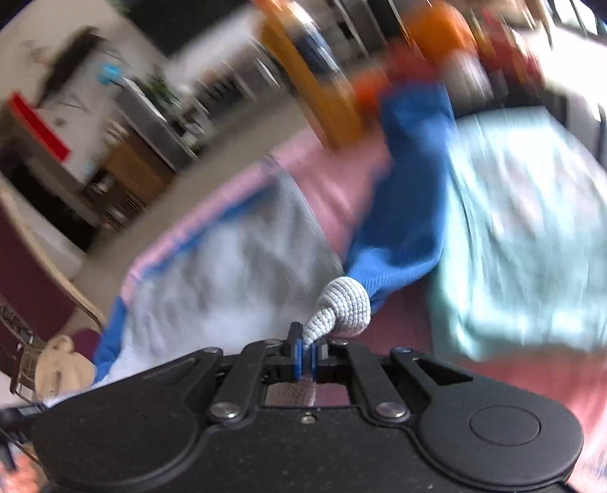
The range from the camera to the spot at column 505, row 210 is 17.2 cm.
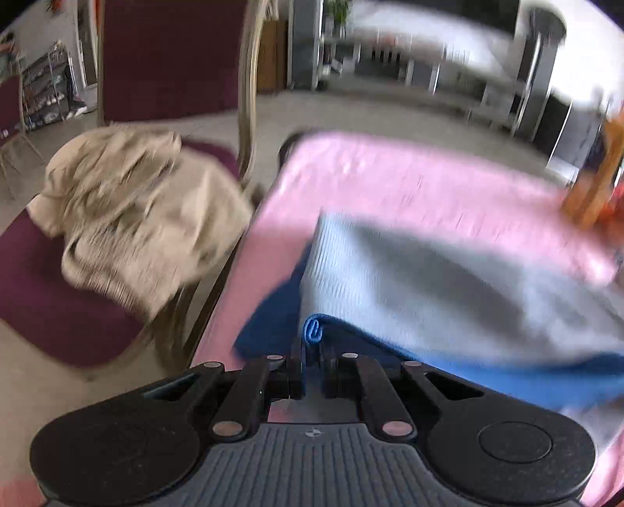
The range from the camera to the spot at column 238, row 413 is 6.5 cm.
